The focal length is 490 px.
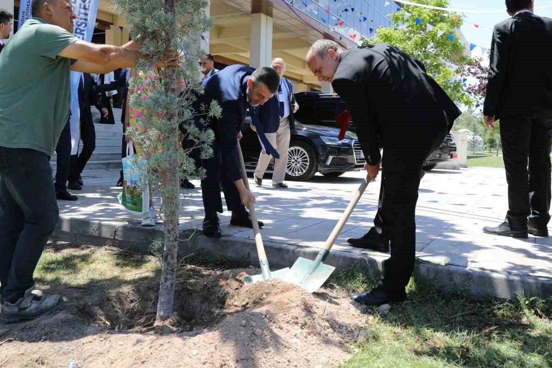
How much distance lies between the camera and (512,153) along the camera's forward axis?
13.5ft

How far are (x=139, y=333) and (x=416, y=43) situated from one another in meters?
17.4

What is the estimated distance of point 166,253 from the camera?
300 cm

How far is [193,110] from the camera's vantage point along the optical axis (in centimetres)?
340

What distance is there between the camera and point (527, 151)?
4.12 m

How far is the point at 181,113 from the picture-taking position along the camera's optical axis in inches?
114

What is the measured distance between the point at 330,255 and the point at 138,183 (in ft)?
5.03

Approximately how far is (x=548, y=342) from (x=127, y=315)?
250 centimetres

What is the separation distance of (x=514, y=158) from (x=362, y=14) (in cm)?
1968

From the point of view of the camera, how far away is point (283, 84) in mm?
7863

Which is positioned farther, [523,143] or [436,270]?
[523,143]

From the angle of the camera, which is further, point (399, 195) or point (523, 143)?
point (523, 143)

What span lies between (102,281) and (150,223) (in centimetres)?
94

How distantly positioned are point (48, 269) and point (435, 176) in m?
9.75

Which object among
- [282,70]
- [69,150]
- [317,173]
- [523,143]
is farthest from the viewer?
[317,173]

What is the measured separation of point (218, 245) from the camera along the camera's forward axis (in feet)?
13.6

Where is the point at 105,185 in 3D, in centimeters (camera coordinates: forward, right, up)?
(772, -272, -2)

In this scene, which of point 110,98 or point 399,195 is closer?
point 399,195

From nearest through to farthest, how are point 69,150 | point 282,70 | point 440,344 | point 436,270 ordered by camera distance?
point 440,344
point 436,270
point 69,150
point 282,70

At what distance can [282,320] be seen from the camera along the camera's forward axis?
2668 millimetres

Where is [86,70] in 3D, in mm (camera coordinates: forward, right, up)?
(2928, -1159, 696)

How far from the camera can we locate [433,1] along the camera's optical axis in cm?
1853

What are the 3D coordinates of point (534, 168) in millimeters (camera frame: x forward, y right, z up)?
(4319, 2228, 135)
